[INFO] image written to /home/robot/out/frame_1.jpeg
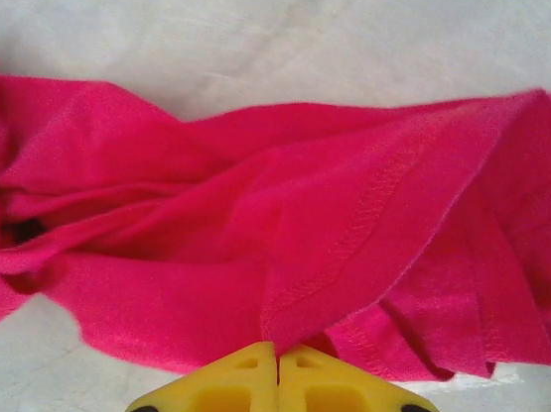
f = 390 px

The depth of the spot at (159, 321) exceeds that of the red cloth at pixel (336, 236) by 37 millimeters.
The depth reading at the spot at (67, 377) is 252 millimeters.
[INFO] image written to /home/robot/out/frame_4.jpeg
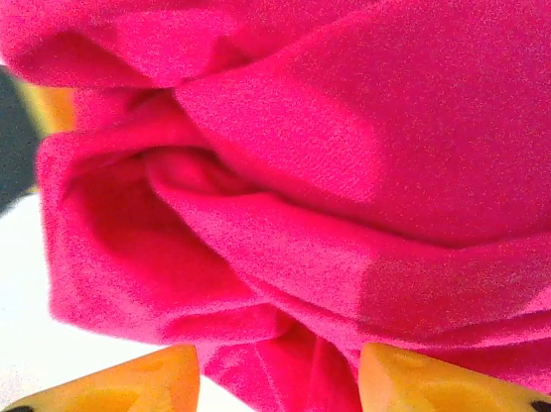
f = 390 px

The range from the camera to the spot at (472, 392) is 68 millimeters.
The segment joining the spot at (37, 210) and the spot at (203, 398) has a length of 243 millimeters.
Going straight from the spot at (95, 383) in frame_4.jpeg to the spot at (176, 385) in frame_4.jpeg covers 15 millimeters.
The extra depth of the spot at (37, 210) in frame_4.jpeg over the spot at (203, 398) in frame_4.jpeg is 85 millimeters.
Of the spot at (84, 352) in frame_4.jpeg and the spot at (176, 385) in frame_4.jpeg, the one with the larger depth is the spot at (84, 352) in frame_4.jpeg.
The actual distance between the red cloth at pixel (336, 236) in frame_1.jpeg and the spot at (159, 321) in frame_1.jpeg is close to 81 millimeters.
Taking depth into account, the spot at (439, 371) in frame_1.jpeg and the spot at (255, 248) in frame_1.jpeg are 83 millimeters apart.
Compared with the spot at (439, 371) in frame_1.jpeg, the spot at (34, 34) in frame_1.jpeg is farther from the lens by 86 millimeters.
